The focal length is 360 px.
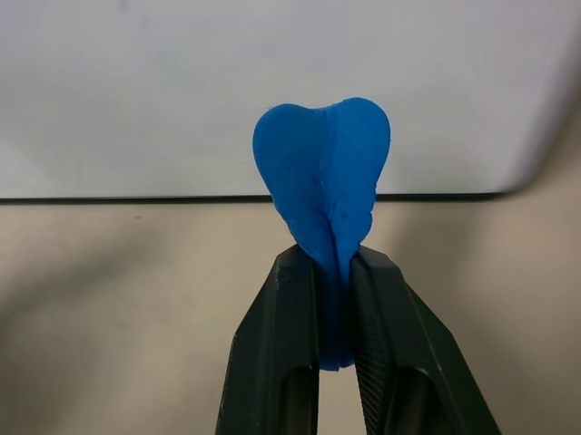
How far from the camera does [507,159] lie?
0.463 ft

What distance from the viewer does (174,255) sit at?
173mm

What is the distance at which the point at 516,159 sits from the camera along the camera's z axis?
0.142 m

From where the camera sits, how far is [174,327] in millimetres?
153

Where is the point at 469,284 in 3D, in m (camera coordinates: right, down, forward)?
(0.074, 0.027, 0.144)

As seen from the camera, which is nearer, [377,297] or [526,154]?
[377,297]

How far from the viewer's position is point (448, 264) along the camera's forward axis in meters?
0.148

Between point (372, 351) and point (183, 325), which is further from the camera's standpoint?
point (183, 325)

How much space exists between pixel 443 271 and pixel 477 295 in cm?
1.5

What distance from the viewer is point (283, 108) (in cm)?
8.9

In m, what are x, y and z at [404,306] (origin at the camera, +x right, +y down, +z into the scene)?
(0.023, 0.017, 0.069)

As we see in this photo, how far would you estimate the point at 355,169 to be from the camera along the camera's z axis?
9.0cm

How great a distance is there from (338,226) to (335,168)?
0.58 inches

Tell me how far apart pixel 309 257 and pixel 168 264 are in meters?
0.111

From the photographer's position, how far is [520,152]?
139 mm

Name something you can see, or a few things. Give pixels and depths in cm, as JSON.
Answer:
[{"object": "blue eraser", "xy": [325, 171], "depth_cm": 9.0}]

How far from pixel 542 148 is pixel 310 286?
12.6 centimetres

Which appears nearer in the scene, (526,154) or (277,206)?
(277,206)
